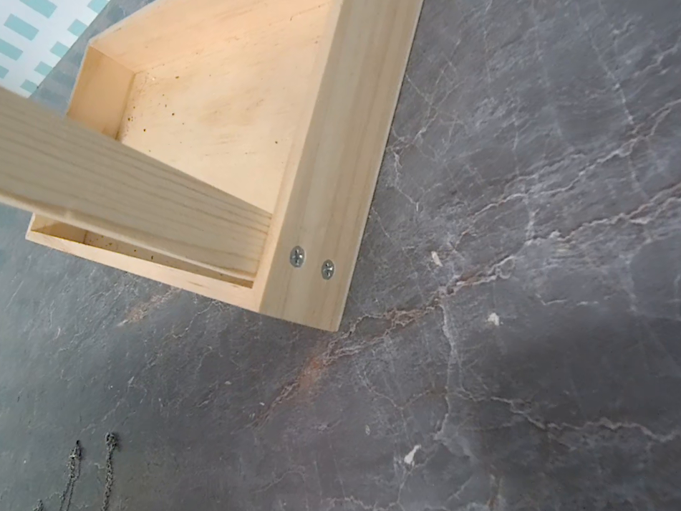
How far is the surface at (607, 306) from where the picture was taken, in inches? 4.7in
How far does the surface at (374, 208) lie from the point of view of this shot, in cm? 19.1cm
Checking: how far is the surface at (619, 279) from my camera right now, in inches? 4.7in
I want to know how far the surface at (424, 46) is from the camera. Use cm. 19.7cm
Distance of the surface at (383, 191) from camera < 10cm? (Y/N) N
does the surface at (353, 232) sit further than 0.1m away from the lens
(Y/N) Y
